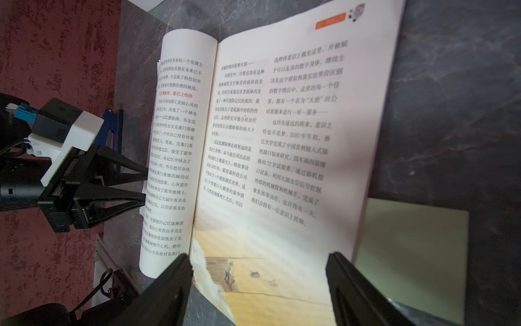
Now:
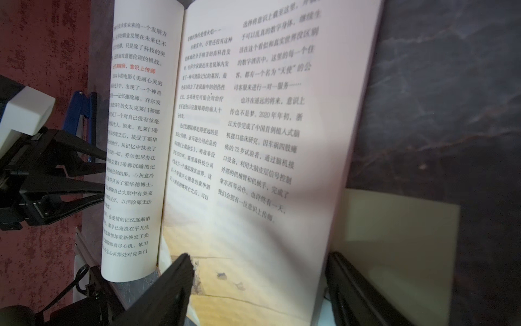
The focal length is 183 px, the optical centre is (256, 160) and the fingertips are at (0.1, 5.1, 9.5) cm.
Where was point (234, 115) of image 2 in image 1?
[267, 134]
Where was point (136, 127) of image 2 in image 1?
[176, 142]
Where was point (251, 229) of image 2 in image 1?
[283, 232]
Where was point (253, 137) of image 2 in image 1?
[284, 153]
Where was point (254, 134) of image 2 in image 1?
[286, 151]
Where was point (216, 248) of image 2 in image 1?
[249, 249]
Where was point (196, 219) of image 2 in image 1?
[231, 223]
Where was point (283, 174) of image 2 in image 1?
[313, 185]
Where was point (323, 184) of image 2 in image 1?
[349, 193]
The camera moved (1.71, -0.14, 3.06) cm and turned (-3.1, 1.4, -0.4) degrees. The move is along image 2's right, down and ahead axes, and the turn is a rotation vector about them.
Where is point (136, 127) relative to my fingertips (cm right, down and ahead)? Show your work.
Same point in image 1: (176, 142)
Lens distortion: small
With the camera's turn undone = (176, 142) rotated by (3.1, -1.4, 0.4) degrees = (170, 131)
Disparity in x = 170 - 136 = 34 px
Pixels from centre = 170 - 256 = -86 px
Depth = (focal length * move right - pixels from centre * move ahead) / disparity = (183 * 1.71 - (-86) * 3.06) / 34 = (312.93 - (-263.16)) / 34 = 576.09 / 34 = 16.9 cm
Right of the camera = (x - centre x) * depth / focal length = (136 - 256) * 16.9 / 183 = -11.1 cm
Down from the camera = (y - centre y) * depth / focal length = (127 - 160) * 16.9 / 183 = -3.0 cm
Offset = (right, down, depth) - fingertips = (-11.1, -3.0, 16.9) - (0.1, 5.1, 9.5) = (-11.2, -8.1, 7.4) cm
Is that point where the fingertips would close? no
